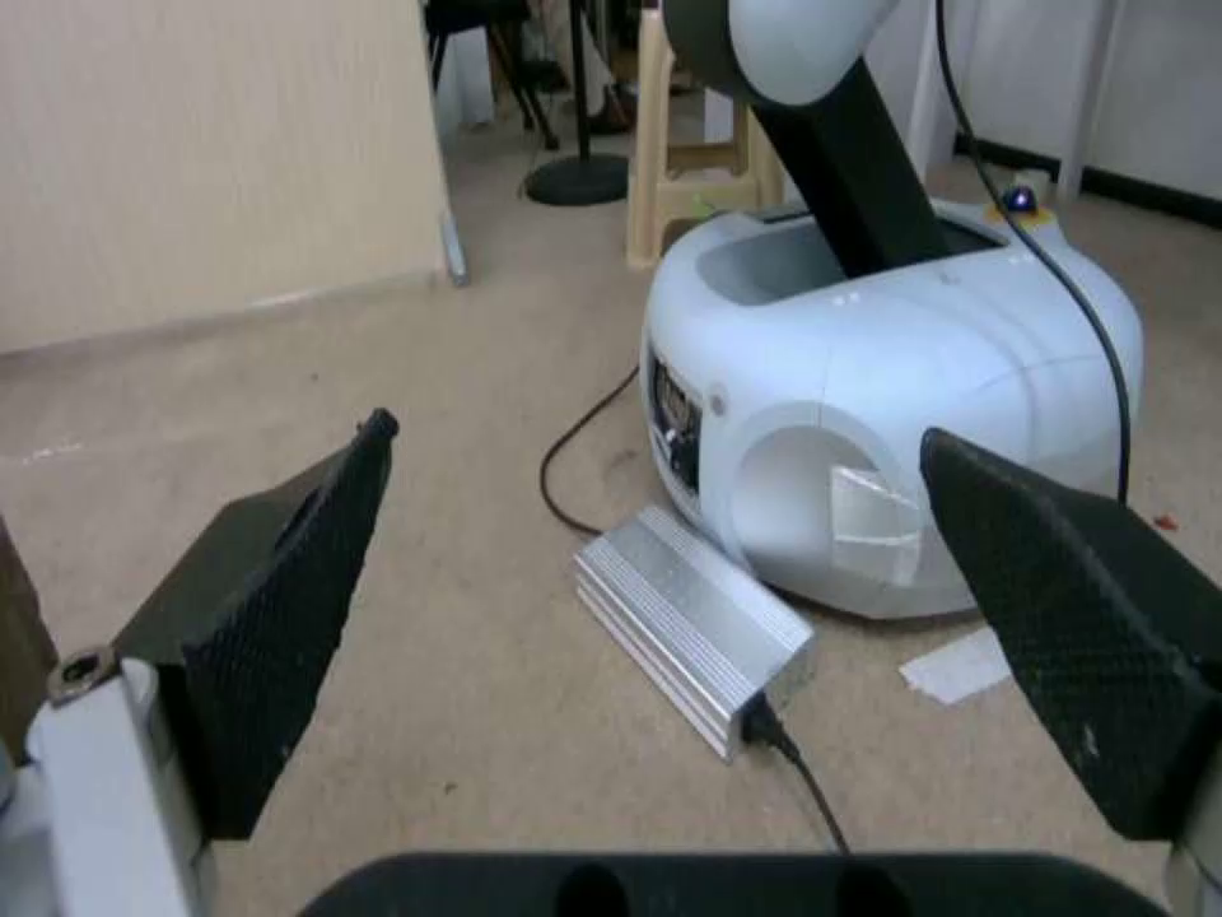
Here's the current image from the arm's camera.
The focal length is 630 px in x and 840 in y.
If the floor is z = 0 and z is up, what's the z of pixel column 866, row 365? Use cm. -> 21.0
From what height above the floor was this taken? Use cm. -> 46.5
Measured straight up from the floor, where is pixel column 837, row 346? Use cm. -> 21.6
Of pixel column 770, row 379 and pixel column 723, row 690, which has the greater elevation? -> pixel column 770, row 379
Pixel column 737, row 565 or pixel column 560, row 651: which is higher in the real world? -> pixel column 737, row 565
